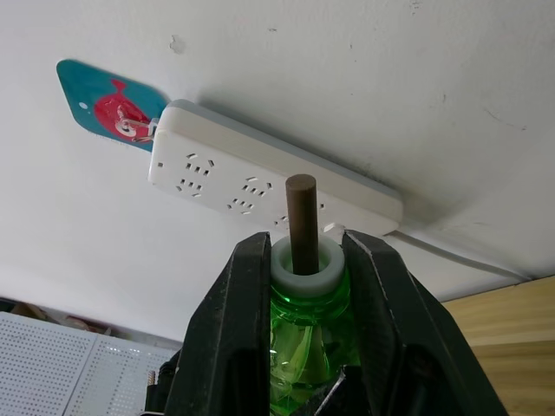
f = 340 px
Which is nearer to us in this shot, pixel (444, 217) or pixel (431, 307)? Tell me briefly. Closer: pixel (431, 307)
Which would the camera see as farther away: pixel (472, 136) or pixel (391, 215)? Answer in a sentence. I'd go with pixel (391, 215).
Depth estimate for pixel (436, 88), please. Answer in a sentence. It's 17.1 centimeters away.
